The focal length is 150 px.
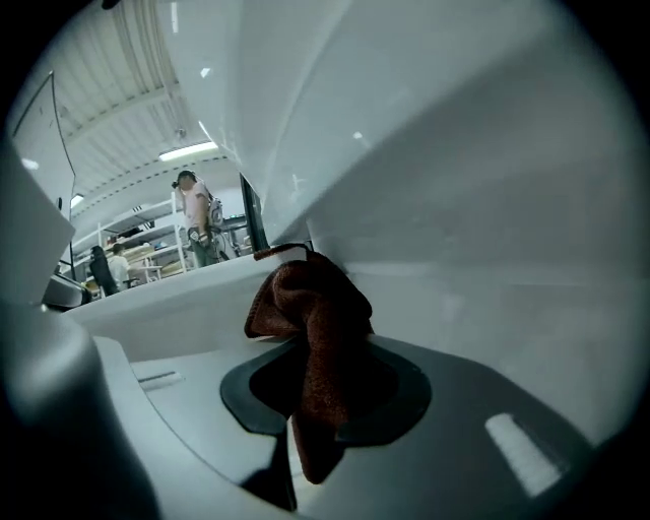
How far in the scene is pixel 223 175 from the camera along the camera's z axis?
2.910m

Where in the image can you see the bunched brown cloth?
[310, 299]

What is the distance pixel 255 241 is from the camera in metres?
0.670
